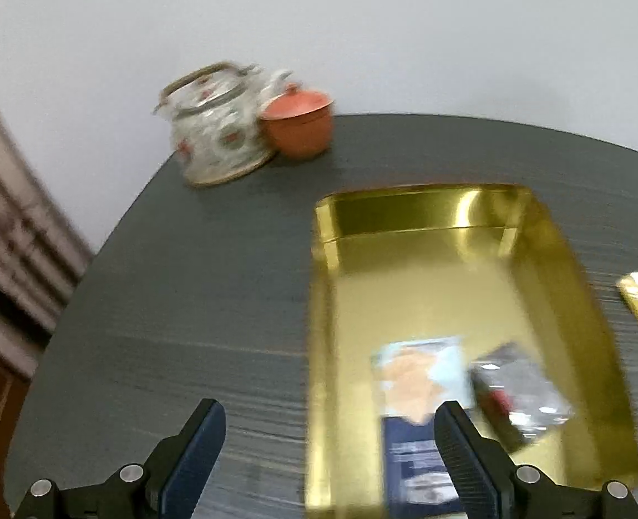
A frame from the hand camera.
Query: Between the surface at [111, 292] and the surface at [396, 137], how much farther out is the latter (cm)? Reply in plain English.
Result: 9.8 cm.
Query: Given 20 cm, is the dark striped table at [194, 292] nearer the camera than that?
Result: No
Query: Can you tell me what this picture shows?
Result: A gripper's two dark fingers reach over a dark grey table holding a shiny gold tray with two packets in it, with a floral teapot and a small orange lidded pot near the far edge.
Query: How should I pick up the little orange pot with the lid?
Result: Hold it gently around its body and keep it upright so the lid doesn't fall off.
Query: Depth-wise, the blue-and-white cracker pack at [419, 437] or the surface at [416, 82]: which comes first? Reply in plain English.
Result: The blue-and-white cracker pack at [419, 437] is closest.
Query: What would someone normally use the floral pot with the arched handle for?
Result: It looks like a teapot, normally used for brewing and pouring tea.
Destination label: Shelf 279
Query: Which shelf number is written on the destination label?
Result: The label says shelf 279.
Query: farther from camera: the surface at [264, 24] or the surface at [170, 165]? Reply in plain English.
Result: The surface at [170, 165] is the farther one.
